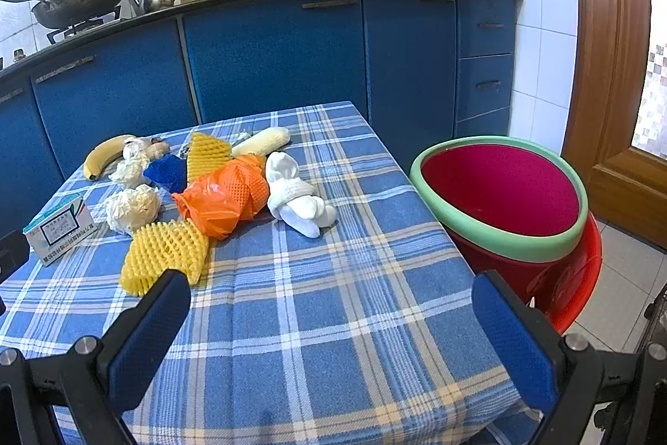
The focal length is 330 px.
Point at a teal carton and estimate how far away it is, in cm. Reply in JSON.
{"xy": [54, 232], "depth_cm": 27.7}
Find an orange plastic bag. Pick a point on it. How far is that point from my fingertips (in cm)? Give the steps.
Where the fingertips would meet: pixel (337, 267), depth: about 12.9 cm
Orange plastic bag: pixel (226, 197), depth: about 29.8 cm
Ahead = object depth - fingertip depth = 29.8 - 12.9 = 16.9 cm
Right of the fingertips: about -10.2 cm
Down from the fingertips: about -1.7 cm
Total distance = sqrt(ahead^2 + right^2 + down^2) = sqrt(16.9^2 + (-10.2)^2 + (-1.7)^2) = 19.8 cm
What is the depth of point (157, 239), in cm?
27.8
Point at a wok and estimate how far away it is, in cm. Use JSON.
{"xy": [84, 0], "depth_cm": 58.5}
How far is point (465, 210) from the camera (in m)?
0.534
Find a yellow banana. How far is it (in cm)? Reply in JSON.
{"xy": [108, 150], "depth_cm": 49.7}
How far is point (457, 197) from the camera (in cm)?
52.2
